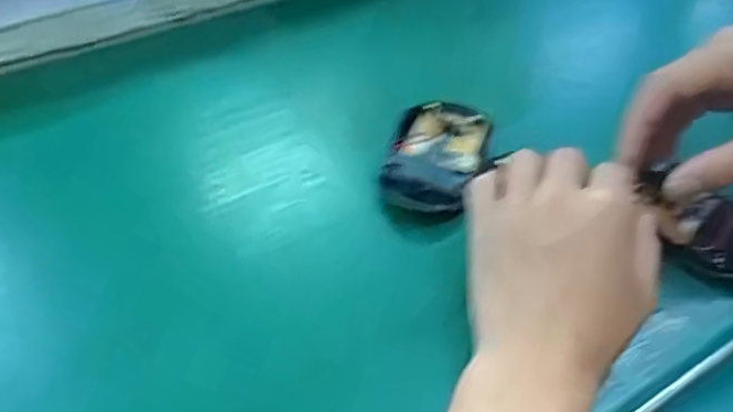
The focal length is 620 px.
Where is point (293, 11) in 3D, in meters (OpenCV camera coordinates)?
(-0.061, -0.167, 0.554)

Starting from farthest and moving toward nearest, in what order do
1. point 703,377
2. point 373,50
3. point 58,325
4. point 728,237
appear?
point 373,50 → point 58,325 → point 728,237 → point 703,377

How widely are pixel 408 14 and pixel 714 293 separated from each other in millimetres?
377

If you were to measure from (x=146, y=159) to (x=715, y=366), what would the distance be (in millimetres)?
454

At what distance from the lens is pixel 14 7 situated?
534 millimetres

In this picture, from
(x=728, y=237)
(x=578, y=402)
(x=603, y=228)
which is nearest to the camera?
(x=578, y=402)

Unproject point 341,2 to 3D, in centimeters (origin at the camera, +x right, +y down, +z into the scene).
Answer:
(-2.0, -17.4, 55.1)

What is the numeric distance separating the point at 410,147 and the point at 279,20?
0.804 ft

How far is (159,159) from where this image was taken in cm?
55.2

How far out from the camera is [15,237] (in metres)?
0.52

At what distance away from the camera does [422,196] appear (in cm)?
35.2

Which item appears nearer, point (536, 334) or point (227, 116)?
point (536, 334)

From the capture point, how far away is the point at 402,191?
0.36 metres

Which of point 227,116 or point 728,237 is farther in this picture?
point 227,116

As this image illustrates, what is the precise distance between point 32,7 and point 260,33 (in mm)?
175

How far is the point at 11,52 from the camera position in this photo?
17.95 inches

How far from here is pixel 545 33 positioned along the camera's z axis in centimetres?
73.8

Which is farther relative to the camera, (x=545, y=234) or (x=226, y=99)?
(x=226, y=99)

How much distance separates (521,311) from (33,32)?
40.2cm

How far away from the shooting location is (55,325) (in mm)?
544

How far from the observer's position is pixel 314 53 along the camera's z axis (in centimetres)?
58.2

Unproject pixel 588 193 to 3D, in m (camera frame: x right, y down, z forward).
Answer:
(0.096, -0.006, 0.262)

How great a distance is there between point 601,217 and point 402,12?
0.37m
